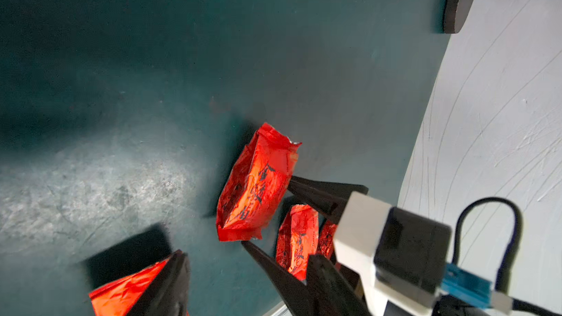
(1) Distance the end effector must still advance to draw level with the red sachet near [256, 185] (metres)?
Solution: 0.084 metres.
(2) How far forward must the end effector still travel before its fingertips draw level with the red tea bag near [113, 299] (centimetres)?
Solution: 2.1 centimetres.
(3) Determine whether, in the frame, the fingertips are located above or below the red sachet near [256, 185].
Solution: Below.
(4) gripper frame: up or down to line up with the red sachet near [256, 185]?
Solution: Down.
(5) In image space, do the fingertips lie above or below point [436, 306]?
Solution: Above.
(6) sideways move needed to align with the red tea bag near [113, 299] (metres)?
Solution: Left: 0.081 metres.
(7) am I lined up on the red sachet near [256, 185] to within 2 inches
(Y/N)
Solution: Y.
